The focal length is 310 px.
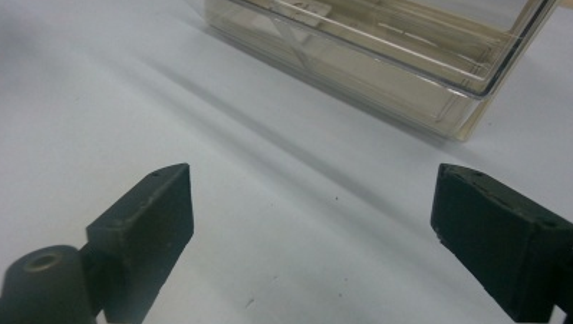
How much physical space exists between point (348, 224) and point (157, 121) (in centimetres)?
17.1

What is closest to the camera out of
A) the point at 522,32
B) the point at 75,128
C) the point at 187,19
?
the point at 522,32

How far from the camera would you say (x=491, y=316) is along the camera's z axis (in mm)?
161

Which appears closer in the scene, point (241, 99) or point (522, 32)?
point (522, 32)

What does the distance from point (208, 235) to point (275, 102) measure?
12.0cm

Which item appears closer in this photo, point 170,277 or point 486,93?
point 486,93

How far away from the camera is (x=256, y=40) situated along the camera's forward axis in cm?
30.0

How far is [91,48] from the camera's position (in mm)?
318

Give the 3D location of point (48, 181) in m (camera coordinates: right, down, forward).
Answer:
(-0.175, 0.014, 0.226)

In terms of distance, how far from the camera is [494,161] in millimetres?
213

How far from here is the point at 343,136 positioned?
0.762 feet

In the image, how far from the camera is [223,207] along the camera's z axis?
20.6 centimetres

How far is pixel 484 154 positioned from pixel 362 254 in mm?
116

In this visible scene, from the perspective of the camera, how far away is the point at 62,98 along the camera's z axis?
0.907ft

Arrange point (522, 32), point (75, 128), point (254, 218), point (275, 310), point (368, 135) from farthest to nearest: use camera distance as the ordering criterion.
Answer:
point (75, 128) → point (368, 135) → point (254, 218) → point (275, 310) → point (522, 32)

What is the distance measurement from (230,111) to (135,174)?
0.086 meters

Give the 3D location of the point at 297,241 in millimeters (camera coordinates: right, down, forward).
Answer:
(7, 48, 190)

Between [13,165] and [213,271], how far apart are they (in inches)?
7.31

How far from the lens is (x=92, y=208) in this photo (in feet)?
0.692

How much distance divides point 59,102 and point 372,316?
301mm

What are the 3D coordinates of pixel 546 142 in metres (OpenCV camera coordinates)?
(0.183, -0.014, 0.218)

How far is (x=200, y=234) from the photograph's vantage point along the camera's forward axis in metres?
0.196

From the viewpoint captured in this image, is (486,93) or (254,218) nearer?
(486,93)
